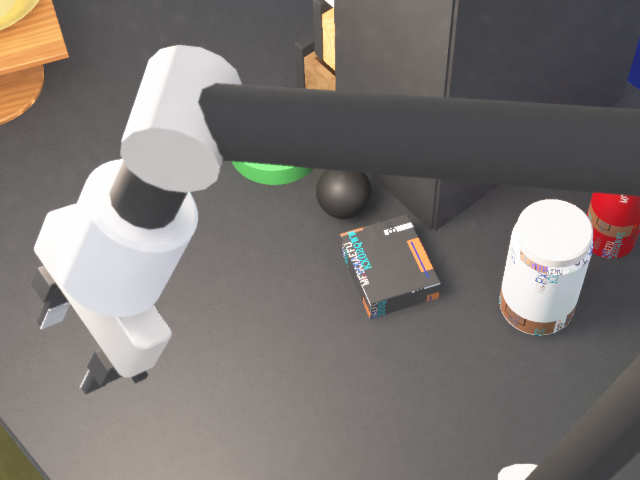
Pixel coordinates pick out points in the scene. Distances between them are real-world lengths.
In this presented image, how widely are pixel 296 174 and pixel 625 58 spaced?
0.366m

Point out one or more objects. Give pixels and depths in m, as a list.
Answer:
- ball [343, 193]: 1.148 m

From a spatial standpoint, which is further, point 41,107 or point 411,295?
point 41,107

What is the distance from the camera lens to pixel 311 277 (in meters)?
1.152

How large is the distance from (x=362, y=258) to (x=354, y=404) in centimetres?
14.6

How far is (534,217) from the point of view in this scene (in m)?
1.025

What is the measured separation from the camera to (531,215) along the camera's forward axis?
1.027 meters

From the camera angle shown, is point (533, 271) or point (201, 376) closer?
point (533, 271)

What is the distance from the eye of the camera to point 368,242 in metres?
1.138

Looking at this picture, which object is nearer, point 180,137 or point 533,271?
point 180,137

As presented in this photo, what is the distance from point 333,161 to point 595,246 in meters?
0.638

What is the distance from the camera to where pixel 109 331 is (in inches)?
27.53

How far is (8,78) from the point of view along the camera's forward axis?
4.280ft

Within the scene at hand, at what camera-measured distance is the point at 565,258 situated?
100.1 cm

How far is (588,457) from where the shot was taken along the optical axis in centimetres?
73.4

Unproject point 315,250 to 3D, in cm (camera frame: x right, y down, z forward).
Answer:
(-0.5, 1.1, 117.0)

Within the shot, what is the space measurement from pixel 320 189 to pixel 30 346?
0.323 m

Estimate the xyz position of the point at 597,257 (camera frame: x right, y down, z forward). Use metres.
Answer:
(0.278, 0.018, 1.157)
